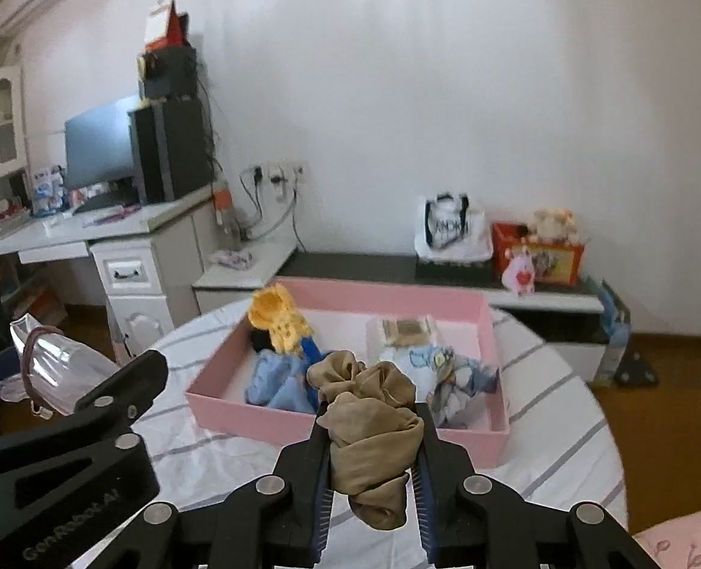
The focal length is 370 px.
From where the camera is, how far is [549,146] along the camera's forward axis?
124.3cm

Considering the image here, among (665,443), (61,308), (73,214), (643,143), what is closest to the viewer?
(665,443)

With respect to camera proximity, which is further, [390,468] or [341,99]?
[341,99]

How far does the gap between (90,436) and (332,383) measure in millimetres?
80

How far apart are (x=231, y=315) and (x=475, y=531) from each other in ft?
1.649

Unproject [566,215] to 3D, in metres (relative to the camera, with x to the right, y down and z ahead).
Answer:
(0.822, -0.285, 1.248)

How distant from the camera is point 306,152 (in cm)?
142.0

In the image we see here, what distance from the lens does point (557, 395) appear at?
343 millimetres

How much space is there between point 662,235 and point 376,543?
5.976 ft

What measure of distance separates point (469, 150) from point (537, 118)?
31.1 cm

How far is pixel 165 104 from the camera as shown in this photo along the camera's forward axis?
1.089m

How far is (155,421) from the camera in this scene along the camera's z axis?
33.1cm

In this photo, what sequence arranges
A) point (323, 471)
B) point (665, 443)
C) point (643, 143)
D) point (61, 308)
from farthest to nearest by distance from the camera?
1. point (61, 308)
2. point (643, 143)
3. point (665, 443)
4. point (323, 471)

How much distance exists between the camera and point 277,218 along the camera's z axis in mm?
1551

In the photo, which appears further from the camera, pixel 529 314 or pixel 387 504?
pixel 529 314

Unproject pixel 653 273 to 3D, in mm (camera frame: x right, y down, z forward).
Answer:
(1445, -92, 1357)

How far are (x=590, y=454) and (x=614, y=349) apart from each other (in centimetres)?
124.7

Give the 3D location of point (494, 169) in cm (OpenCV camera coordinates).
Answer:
(55.4, -46.1, 132.9)

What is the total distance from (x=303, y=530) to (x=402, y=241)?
1.495 meters

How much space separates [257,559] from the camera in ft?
0.168

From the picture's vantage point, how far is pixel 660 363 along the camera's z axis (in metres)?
1.402

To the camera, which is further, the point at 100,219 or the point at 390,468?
the point at 100,219

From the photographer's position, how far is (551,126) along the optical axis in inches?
47.51
